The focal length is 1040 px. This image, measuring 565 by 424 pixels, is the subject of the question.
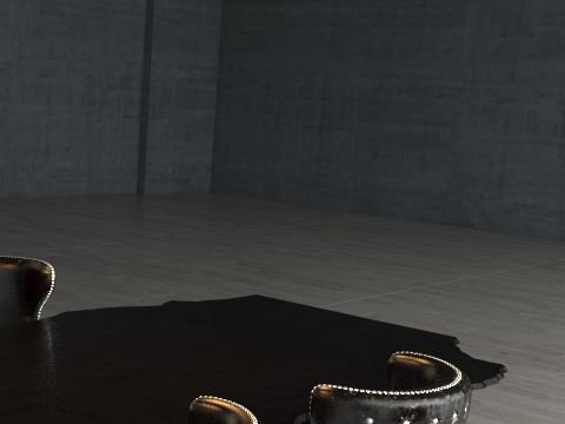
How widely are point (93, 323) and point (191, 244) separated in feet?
27.2

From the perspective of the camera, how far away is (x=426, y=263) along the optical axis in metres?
11.7

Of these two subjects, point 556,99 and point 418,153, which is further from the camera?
point 418,153

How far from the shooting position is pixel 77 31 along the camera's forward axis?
51.1 feet

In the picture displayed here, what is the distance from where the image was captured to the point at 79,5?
51.0 ft

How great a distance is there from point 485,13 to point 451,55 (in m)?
0.74

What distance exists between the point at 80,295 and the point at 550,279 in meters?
5.17

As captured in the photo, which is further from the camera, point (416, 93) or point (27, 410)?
point (416, 93)

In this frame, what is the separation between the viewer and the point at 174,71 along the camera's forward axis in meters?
17.1

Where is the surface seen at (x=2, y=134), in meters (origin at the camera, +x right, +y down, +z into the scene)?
(-4.00, -1.11, 14.68)

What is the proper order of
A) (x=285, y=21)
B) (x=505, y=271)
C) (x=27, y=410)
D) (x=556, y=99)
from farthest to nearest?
1. (x=285, y=21)
2. (x=556, y=99)
3. (x=505, y=271)
4. (x=27, y=410)

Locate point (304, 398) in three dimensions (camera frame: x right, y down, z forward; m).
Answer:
(0.06, 0.51, 2.86)

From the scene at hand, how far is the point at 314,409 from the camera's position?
2.38 meters

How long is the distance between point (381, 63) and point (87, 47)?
4.45 meters

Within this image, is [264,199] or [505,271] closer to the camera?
[505,271]

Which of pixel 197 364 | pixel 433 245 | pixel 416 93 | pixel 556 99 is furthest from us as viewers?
pixel 416 93

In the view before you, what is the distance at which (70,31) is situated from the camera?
1546cm

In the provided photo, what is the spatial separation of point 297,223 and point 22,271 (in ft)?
35.7

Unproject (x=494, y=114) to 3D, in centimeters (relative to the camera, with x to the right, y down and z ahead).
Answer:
(292, -134, 1501)

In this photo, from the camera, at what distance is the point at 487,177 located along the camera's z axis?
15109 millimetres

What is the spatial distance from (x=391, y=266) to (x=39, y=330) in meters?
8.14

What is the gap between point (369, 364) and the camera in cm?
329

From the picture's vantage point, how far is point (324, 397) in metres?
2.36
